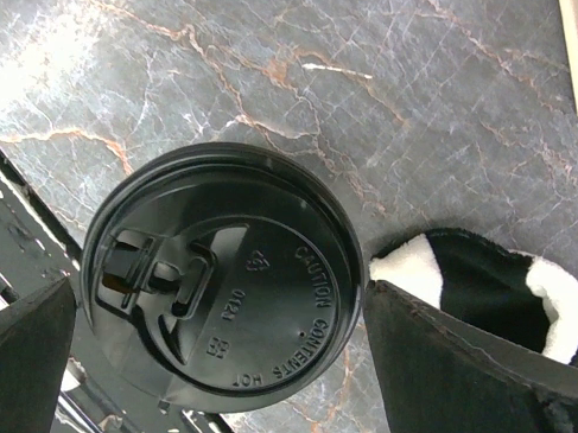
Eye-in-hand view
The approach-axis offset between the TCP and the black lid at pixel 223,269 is 0.006 m.
